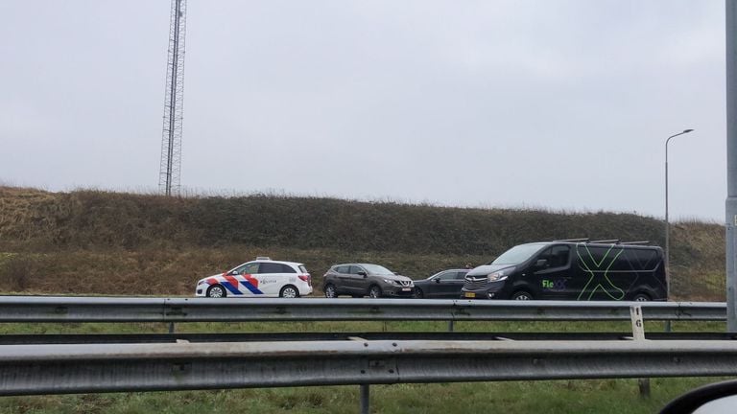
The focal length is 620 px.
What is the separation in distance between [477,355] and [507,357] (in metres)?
0.27

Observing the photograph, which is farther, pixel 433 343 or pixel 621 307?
pixel 621 307

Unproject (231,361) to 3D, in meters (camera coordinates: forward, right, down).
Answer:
(3.98, -0.88, 1.00)

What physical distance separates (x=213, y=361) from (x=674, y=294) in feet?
126

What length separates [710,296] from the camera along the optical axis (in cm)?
3578

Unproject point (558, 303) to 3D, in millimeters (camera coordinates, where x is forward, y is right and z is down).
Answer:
(10289, 3157, 1606)

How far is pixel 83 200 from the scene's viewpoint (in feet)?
131

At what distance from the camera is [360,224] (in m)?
43.3

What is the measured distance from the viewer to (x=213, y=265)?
113ft

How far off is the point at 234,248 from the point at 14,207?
45.4ft

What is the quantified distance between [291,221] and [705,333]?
115 ft

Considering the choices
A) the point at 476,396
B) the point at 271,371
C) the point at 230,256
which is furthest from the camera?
the point at 230,256

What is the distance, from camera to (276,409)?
5434mm

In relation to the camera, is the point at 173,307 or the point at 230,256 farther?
the point at 230,256

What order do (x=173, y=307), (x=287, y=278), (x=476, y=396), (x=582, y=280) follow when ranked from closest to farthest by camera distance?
1. (x=476, y=396)
2. (x=173, y=307)
3. (x=582, y=280)
4. (x=287, y=278)

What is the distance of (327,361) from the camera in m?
4.16

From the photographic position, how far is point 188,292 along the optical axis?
98.6 feet

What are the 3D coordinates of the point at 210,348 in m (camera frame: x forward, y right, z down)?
(3.93, -1.00, 0.90)

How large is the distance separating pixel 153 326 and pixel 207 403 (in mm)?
6318

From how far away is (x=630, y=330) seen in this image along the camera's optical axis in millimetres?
12352

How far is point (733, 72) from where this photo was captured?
359 inches

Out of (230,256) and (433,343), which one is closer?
(433,343)

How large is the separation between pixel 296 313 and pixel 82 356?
5706 millimetres
